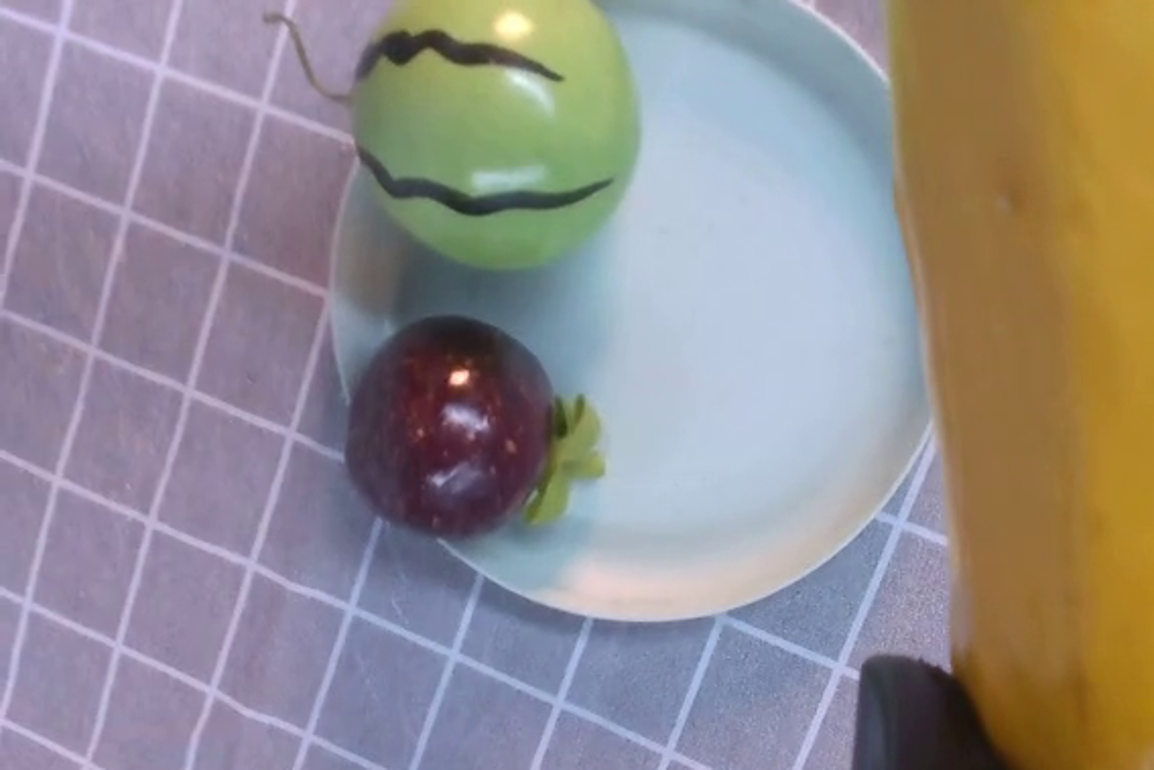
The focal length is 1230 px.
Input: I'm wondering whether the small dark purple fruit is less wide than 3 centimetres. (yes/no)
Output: no
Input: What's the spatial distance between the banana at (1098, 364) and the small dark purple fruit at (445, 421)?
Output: It comes to 26.2 centimetres.
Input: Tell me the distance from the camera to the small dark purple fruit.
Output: It's roughly 32.9 centimetres from the lens.
